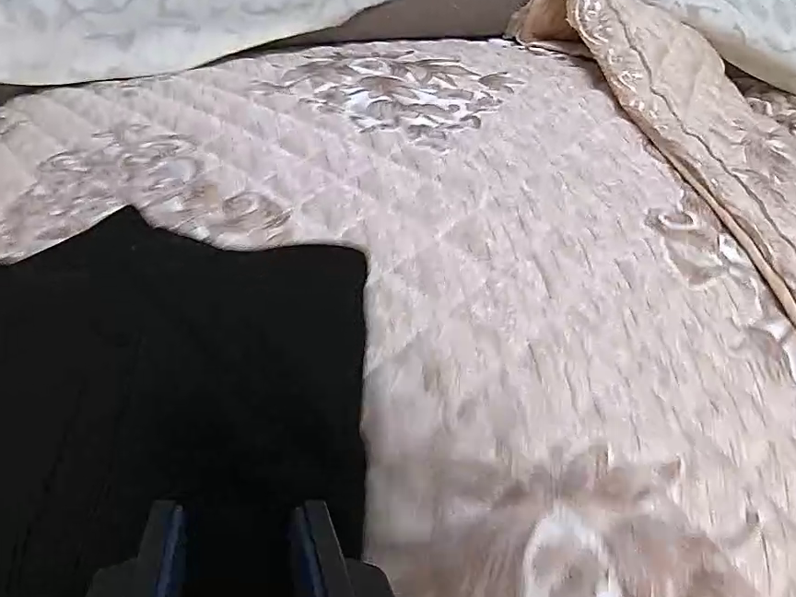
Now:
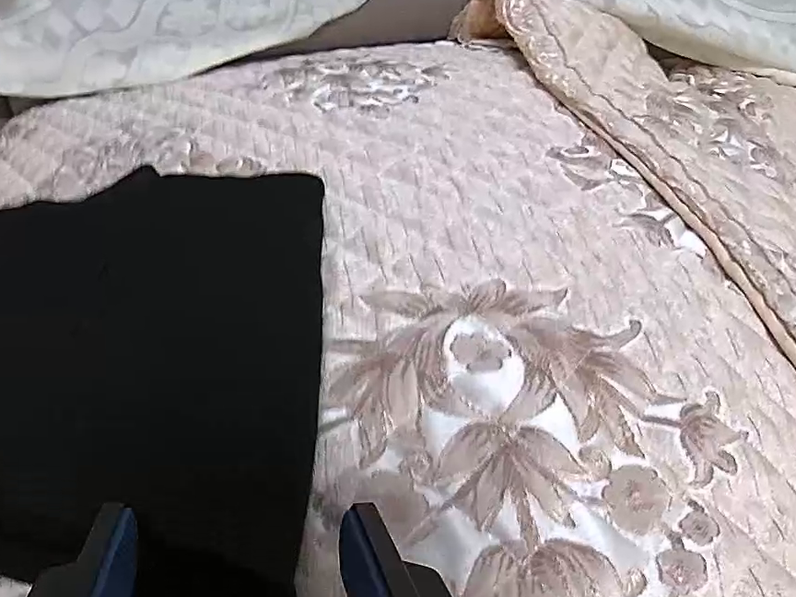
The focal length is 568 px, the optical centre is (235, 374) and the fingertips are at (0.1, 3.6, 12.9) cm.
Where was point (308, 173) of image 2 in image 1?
[344, 241]
